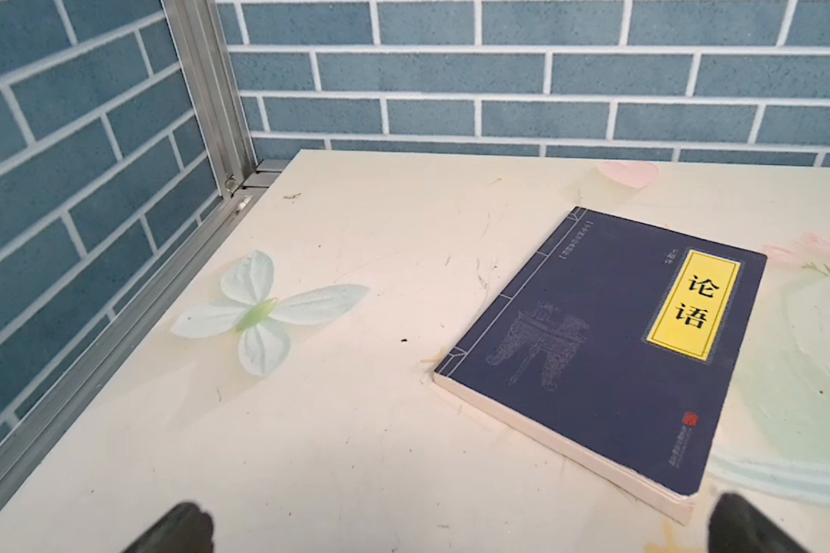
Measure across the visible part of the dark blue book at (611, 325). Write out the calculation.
Real size ≈ 12.7 cm
Edge pixels: (517, 272), (726, 390)
Size in pixels = sqrt((726 - 517)^2 + (390 - 272)^2) = 240 px
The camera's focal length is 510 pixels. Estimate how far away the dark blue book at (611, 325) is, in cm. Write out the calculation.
Distance = focal length * real size / size in pixels = 510 * 12.7 / 240 = 27.0 cm
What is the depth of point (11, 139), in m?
0.308
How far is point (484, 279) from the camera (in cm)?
32.9
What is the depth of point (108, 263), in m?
0.383
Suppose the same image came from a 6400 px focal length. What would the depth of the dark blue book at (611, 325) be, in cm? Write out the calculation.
Distance = focal length * real size / size in pixels = 6400 * 12.7 / 240 = 338.7 cm
